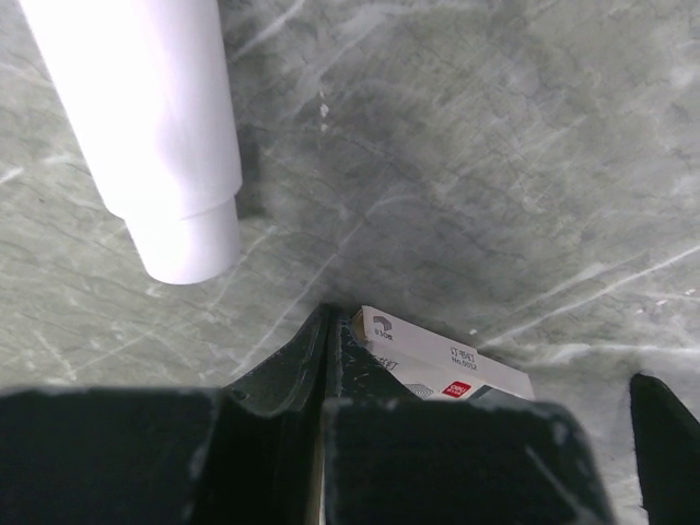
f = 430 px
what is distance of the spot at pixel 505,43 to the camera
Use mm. 103 millimeters
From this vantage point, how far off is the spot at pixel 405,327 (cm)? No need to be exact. 15 centimeters
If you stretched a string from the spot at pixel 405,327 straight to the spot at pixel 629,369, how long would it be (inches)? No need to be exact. 5 inches
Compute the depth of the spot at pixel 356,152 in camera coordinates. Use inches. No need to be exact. 5 inches
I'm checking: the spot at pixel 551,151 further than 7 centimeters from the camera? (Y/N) Y
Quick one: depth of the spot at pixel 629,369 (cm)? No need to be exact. 19 centimeters
